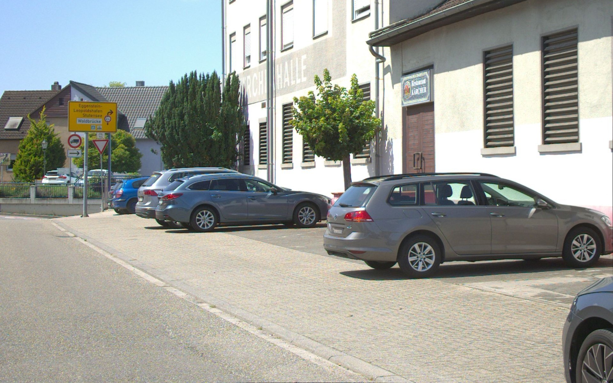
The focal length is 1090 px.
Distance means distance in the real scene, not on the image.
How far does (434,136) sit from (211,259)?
871 centimetres

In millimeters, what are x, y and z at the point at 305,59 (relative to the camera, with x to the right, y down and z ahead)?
(18, -4218, 36120)

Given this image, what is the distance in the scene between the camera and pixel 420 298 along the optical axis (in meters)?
13.4

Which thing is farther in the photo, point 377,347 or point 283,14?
point 283,14

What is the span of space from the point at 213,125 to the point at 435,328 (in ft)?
102

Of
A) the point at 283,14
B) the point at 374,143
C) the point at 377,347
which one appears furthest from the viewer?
the point at 283,14

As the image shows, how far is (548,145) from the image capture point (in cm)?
2073

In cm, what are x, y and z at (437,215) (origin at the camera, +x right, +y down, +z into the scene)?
(191, 39, 1561)

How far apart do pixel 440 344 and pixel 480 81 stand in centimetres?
1433

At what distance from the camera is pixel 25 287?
1491 cm

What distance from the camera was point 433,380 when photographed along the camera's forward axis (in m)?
8.31

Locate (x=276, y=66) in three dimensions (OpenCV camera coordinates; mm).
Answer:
(-983, -4308, 39244)

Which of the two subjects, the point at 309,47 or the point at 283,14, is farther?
the point at 283,14

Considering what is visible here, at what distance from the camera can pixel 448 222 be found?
51.3ft

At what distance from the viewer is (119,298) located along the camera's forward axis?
1371cm

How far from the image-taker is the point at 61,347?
31.9ft

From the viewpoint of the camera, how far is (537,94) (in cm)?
2108

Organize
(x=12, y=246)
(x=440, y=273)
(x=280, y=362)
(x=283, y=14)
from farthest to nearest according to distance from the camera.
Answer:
(x=283, y=14) → (x=12, y=246) → (x=440, y=273) → (x=280, y=362)

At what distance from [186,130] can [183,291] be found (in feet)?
87.5

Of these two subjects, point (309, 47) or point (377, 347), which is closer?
point (377, 347)

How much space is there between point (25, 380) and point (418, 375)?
3.00 meters

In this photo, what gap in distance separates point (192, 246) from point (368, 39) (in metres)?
10.0

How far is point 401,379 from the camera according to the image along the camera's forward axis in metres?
8.35
